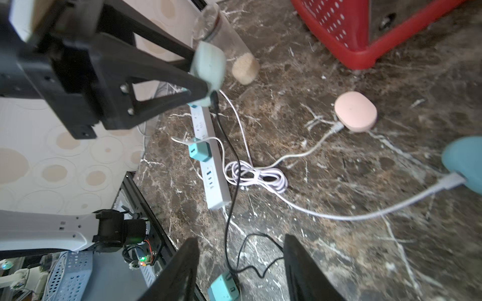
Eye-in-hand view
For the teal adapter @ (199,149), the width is 4.6 cm.
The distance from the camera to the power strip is 34.5 cm.
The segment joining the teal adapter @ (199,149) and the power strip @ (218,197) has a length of 10.1 cm.
